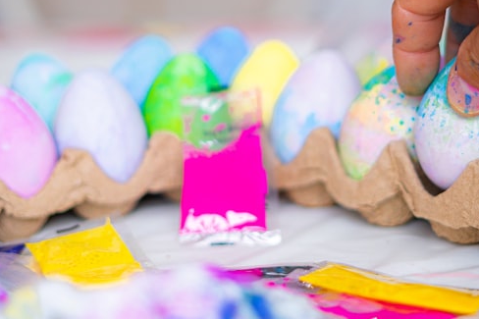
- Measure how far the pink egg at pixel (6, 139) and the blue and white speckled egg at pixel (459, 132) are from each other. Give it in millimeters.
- I get 190mm.
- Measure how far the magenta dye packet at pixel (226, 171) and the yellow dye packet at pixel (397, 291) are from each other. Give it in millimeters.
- I get 117mm.
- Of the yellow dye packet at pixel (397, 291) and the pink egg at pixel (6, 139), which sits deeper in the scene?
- The pink egg is further away.
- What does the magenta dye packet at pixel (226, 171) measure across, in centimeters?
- About 3.7cm.
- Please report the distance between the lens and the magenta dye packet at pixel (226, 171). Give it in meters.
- About 0.496m.
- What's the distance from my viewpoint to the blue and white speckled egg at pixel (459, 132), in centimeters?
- That's 45.3cm.
